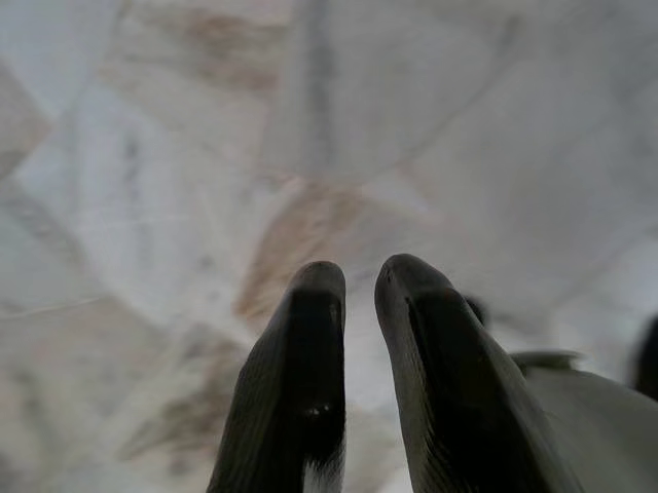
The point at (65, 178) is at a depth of 85.3 cm.
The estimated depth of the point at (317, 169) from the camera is 71.3 cm.
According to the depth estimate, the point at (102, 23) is 84.6 cm from the camera.
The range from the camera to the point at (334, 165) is 70.6 cm.
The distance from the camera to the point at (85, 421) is 85.7 cm.
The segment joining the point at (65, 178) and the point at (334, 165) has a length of 57.4 cm.
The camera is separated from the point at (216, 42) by 80.3 cm.
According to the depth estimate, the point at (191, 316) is 78.8 cm from the camera.
